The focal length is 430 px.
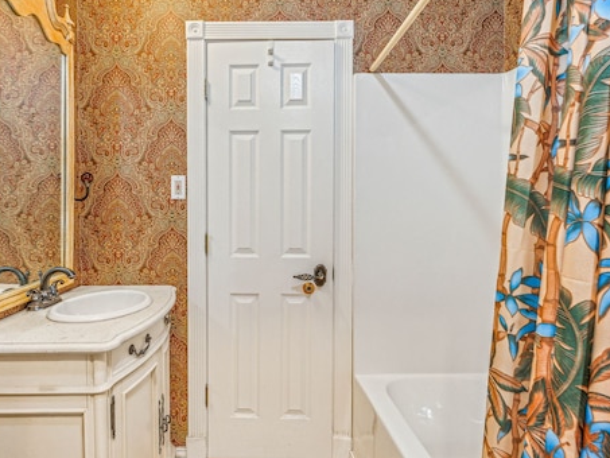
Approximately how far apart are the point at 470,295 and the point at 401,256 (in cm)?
38

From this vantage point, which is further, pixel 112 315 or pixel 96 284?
pixel 96 284

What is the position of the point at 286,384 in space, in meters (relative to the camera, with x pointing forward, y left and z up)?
(2.23, 0.10, -0.78)

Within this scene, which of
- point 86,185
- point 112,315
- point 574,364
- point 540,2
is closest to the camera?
point 574,364

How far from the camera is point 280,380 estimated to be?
2.23 meters

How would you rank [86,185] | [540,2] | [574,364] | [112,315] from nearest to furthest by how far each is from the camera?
[574,364]
[540,2]
[112,315]
[86,185]

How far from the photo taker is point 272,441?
2238mm

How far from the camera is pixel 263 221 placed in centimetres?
217

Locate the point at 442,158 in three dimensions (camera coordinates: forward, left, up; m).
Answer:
(2.17, -0.66, 0.35)

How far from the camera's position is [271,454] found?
224 cm

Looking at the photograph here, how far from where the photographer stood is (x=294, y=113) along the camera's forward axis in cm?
214

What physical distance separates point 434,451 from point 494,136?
1482 mm

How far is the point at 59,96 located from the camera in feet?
5.99

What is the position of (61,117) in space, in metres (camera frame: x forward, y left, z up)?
(1.84, 1.11, 0.50)

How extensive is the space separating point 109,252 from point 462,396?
1.82 m

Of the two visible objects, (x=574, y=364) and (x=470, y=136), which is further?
(x=470, y=136)

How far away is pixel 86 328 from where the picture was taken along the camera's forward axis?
4.49 feet

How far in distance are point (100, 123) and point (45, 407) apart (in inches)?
52.8

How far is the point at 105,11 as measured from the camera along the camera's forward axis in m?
2.01

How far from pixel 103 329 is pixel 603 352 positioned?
50.7 inches

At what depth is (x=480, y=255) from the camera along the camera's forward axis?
2.21 metres

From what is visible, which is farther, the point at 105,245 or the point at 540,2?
the point at 105,245

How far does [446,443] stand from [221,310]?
1.20m
